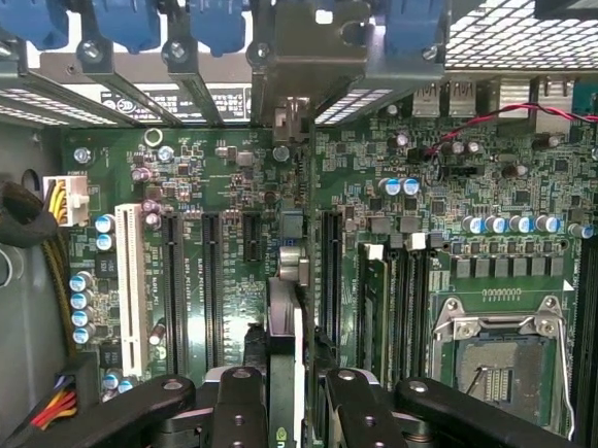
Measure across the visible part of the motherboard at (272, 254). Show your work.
Actual size ≈ 27.4 cm
Opposite edges: (71, 239), (577, 279)
Apparent size = √((577 - 71)² + (279 - 239)²) = 508 px
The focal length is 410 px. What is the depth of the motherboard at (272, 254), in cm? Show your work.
Depth = focal length × actual size / apparent size = 410 × 27.4 / 508 = 22.1 cm
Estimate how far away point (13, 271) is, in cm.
16.5
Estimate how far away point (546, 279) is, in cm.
22.1
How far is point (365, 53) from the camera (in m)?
0.097
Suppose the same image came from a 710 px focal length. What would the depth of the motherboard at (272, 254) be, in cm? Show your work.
Depth = focal length × actual size / apparent size = 710 × 27.4 / 508 = 38.3 cm
